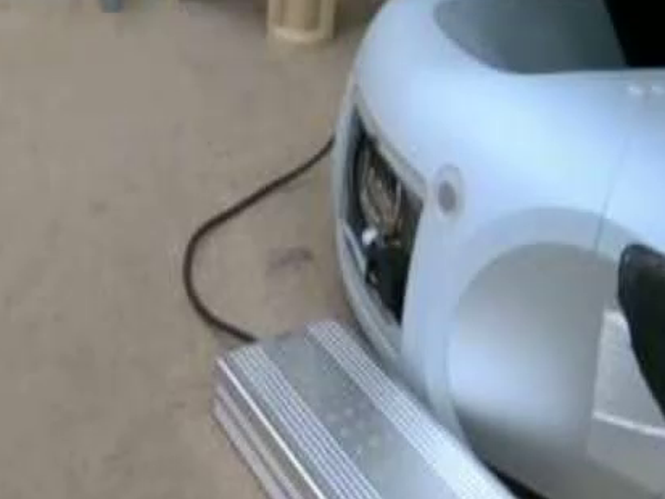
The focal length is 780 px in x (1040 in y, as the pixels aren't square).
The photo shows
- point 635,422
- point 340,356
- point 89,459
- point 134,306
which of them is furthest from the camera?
point 134,306

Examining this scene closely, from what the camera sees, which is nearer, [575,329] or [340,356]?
[575,329]

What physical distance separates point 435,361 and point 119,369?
0.864ft

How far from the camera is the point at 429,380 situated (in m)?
0.615

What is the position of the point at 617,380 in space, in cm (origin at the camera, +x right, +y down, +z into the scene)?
(17.7, 6.3, 52.1)

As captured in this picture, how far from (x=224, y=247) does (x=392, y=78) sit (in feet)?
0.843

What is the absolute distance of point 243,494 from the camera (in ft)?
1.867

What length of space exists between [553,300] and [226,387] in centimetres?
24.6

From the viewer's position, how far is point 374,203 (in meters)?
0.699

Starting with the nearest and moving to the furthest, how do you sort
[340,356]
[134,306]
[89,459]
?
[89,459], [340,356], [134,306]

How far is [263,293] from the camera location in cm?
78.5

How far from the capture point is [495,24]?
2.448 feet

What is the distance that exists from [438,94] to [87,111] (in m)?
0.599

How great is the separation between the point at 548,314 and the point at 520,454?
8.4cm

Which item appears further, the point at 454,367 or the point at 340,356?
the point at 340,356

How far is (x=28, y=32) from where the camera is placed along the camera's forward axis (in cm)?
123.7

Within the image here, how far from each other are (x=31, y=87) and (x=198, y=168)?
0.970 ft

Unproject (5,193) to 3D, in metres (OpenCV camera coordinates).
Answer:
(-0.366, -0.047, 0.858)

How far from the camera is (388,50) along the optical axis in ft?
2.290

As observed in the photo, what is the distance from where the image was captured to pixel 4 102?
1.040m

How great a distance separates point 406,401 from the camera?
2.013ft

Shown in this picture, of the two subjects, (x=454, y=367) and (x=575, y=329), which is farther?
(x=454, y=367)

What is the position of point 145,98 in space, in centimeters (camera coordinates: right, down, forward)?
(-26.2, -15.8, 110.2)
